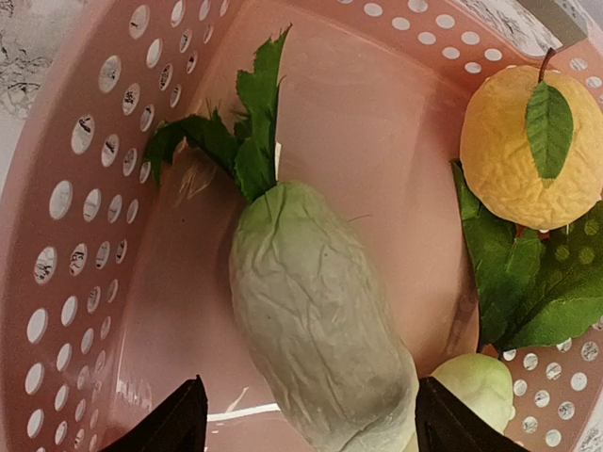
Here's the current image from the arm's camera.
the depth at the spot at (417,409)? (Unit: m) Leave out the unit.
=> 0.089
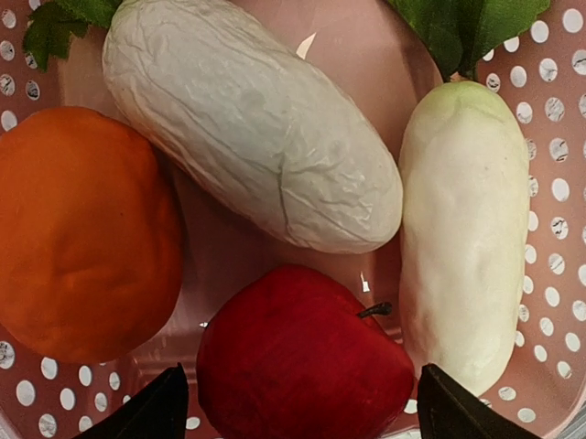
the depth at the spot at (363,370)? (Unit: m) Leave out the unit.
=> 0.077
